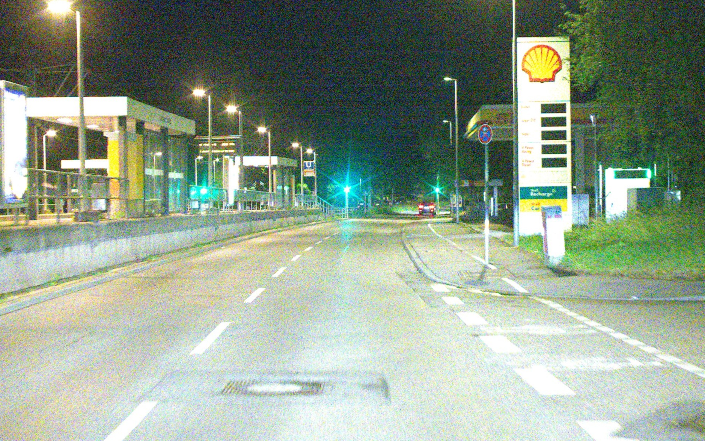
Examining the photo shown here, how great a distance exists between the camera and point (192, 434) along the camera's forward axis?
8.15 metres

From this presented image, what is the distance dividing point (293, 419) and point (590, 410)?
6.79ft

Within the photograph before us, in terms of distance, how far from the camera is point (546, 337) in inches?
553

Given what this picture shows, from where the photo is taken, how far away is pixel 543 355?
40.4 feet

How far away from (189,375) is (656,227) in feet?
60.0

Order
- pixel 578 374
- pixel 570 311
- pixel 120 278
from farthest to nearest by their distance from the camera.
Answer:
1. pixel 120 278
2. pixel 570 311
3. pixel 578 374

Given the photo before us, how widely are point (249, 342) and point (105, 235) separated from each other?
38.2 feet

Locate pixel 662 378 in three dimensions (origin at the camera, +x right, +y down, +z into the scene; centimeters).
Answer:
(257, 130, 1067)

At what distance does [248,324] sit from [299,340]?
1769mm

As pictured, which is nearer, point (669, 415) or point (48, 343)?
point (669, 415)

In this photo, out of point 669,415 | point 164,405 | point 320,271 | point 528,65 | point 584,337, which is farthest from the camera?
point 528,65

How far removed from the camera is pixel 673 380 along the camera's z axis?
1054 cm

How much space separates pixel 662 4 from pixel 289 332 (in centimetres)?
1208

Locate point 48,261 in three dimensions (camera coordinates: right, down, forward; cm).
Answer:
(-480, 64, 2033)

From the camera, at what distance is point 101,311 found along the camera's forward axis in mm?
16467

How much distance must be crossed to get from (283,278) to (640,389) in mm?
14050

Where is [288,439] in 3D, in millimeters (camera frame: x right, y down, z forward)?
(-400, 1354, 8009)

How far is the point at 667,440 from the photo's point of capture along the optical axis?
7880 millimetres

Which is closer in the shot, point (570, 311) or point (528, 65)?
point (570, 311)

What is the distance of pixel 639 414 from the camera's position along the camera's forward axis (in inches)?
346

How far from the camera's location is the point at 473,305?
18191 millimetres

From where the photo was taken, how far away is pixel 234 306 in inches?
682

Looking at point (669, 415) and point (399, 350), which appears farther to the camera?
point (399, 350)
